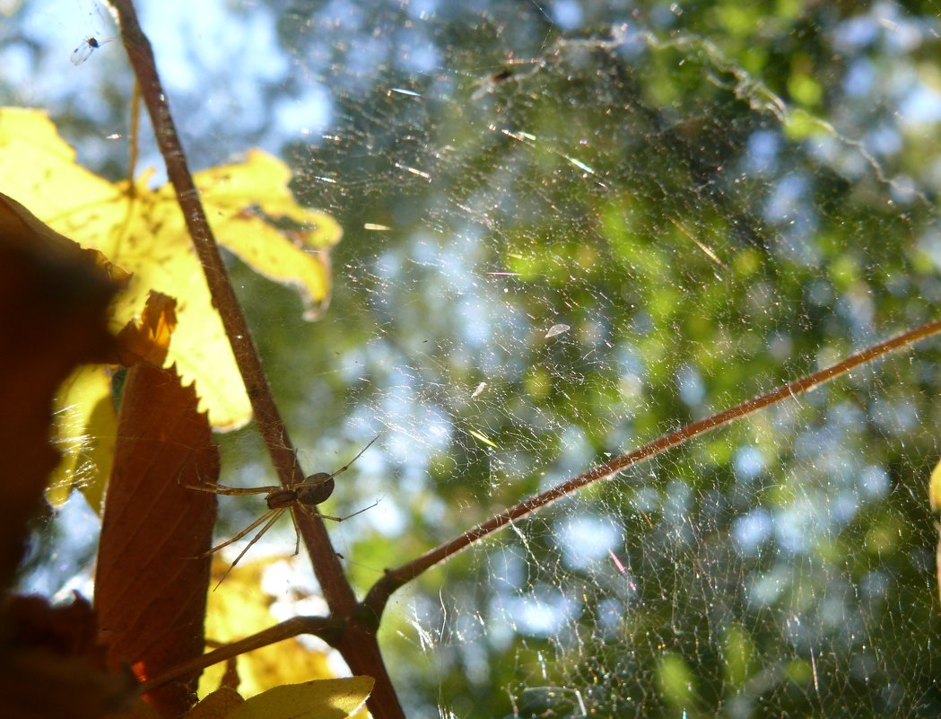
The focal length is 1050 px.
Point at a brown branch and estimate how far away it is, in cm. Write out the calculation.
Pixel: (249, 644)
Opposite edges: (140, 684), (342, 620)
Span in pixels = √((342 - 140)² + (684 - 620)²) = 212 px
True span ≈ 1.8 cm
Depth = focal length · true span / span in pixels = 1050 · 1.8 / 212 = 8.9 cm
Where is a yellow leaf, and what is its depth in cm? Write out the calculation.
Pixel: (248, 620)
Opposite edges: (213, 564), (284, 683)
Span in pixels = √((284 - 213)² + (683 - 564)²) = 139 px
True span ≈ 1.4 cm
Depth = focal length · true span / span in pixels = 1050 · 1.4 / 139 = 10.6 cm
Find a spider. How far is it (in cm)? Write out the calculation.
Pixel: (281, 504)
Opposite edges: (199, 556), (379, 436)
Span in pixels = √((379 - 199)² + (556 - 436)²) = 216 px
True span ≈ 2.1 cm
Depth = focal length · true span / span in pixels = 1050 · 2.1 / 216 = 10.2 cm
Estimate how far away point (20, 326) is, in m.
0.053
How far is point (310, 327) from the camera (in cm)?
13.9
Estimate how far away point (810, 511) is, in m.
0.138
